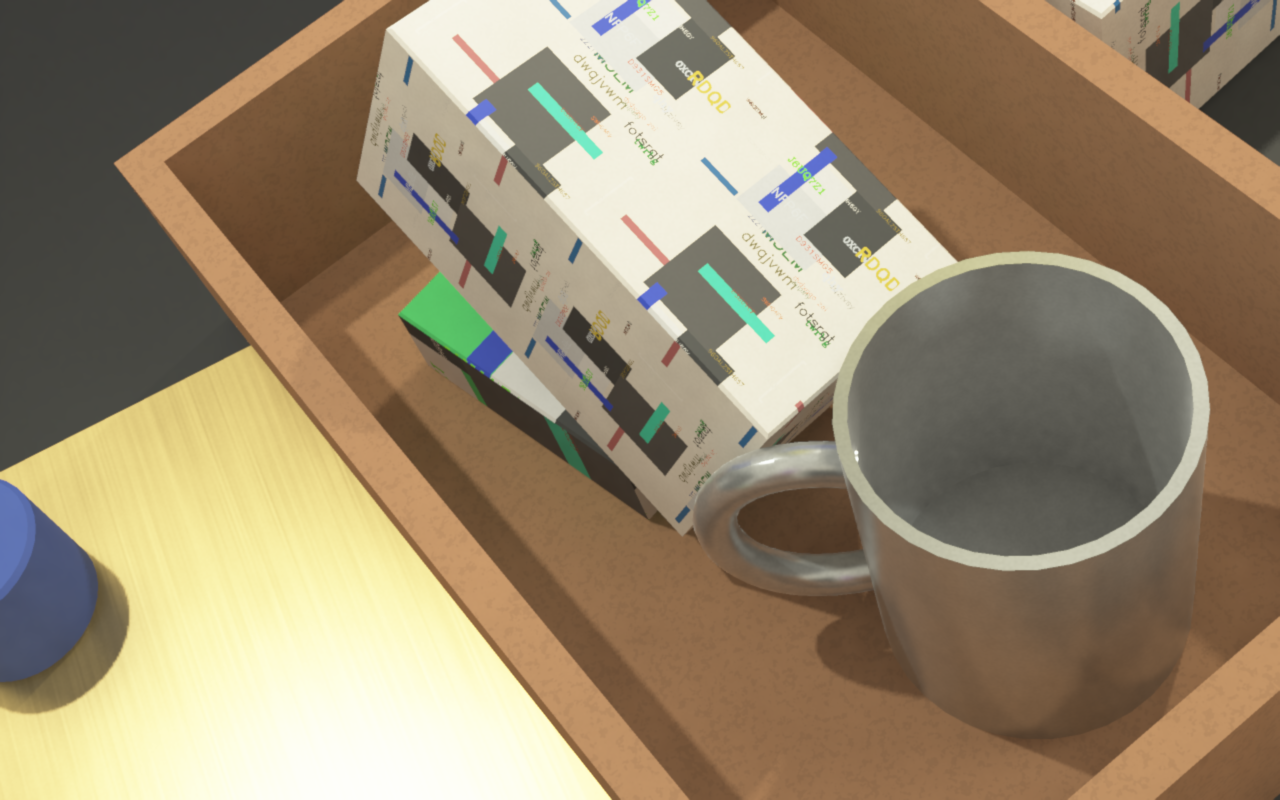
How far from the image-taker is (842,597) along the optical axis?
1.489 ft

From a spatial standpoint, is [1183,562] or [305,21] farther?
[305,21]

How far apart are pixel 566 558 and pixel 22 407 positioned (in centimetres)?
18.5

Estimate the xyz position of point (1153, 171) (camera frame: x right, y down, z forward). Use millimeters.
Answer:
(121, -54, 431)

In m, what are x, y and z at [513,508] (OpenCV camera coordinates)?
(-0.034, 0.029, 0.488)

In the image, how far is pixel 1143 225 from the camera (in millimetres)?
453

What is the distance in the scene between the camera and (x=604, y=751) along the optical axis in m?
0.369

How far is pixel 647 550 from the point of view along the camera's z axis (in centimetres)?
47.3

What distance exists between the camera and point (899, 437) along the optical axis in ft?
1.383

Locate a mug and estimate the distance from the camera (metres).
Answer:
(1005, 463), 0.457 metres

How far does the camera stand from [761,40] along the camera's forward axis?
0.554m

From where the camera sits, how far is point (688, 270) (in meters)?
0.395

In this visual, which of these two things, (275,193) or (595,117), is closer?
(595,117)

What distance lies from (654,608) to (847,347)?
0.101 m

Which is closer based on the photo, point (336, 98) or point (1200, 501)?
point (1200, 501)

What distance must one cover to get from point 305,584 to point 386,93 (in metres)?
0.145

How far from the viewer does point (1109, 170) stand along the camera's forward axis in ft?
1.474

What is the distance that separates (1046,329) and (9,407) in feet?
1.037
